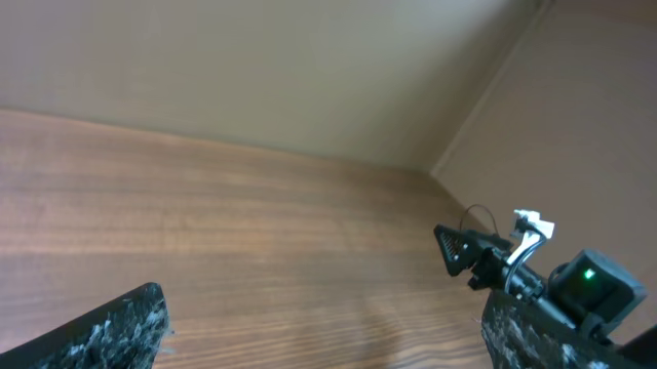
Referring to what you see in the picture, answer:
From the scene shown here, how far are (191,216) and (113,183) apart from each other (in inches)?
5.89

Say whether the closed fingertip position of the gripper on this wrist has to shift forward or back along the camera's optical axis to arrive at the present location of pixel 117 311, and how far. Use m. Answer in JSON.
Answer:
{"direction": "back", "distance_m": 0.021}

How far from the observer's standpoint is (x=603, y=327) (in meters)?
0.373

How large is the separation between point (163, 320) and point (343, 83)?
2.861 feet

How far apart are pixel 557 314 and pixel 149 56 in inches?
32.75

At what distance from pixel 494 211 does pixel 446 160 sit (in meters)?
0.262

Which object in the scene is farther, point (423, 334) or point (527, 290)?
point (423, 334)

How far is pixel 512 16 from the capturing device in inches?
38.66

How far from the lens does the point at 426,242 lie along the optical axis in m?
0.853

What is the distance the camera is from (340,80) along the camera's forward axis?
0.893m

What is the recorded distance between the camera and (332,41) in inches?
32.21

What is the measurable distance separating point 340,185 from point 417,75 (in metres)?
0.400

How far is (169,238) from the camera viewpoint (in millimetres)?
544

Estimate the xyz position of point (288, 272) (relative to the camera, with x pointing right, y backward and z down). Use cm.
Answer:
(-7.1, -58.8, 15.3)

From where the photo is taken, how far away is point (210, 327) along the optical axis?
0.448 meters

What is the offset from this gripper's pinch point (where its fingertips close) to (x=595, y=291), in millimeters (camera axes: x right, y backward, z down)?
(305, -280, 87)

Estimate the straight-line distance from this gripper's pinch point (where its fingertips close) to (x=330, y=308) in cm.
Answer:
49.2

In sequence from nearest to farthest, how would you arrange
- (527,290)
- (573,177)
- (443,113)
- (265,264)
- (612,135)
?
(527,290)
(265,264)
(612,135)
(573,177)
(443,113)

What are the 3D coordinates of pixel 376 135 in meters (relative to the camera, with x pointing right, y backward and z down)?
(0.150, -1.064, -0.159)

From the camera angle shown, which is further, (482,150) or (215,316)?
(482,150)

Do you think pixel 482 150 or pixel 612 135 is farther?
pixel 482 150

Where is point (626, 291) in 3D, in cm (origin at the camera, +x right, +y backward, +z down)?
(32.4, -35.9, 11.6)

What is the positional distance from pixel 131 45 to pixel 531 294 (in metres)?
0.818

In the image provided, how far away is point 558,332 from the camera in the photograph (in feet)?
0.223

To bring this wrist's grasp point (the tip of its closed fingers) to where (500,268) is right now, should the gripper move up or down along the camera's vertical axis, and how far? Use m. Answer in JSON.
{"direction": "down", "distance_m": 0.078}

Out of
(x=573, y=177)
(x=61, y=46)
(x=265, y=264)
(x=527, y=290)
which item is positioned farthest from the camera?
(x=573, y=177)

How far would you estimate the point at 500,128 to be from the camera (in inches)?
42.25
